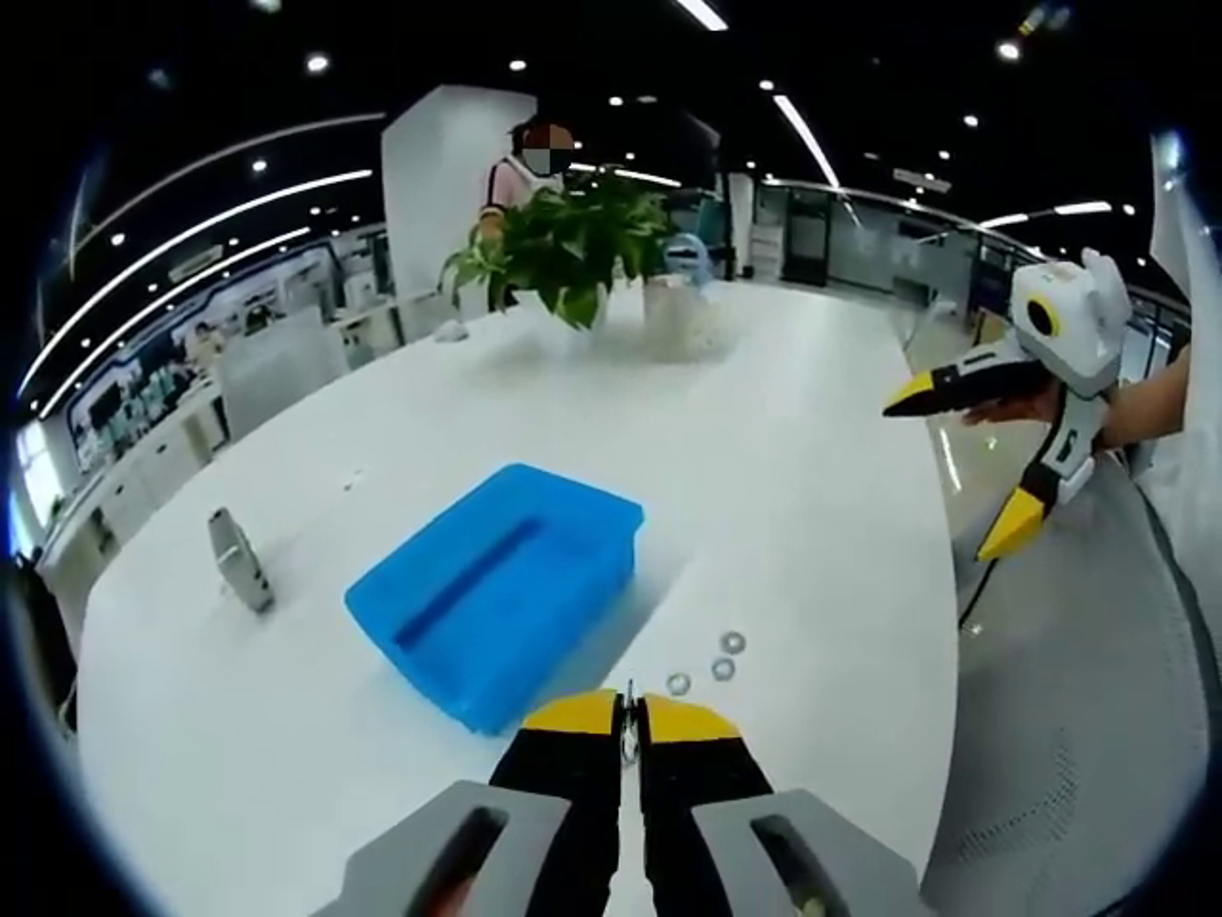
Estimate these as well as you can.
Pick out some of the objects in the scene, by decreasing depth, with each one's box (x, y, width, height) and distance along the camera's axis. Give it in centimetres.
- green potted plant: [443, 170, 229, 161], 47.6 cm
- blue plastic tray: [346, 464, 297, 270], 25.7 cm

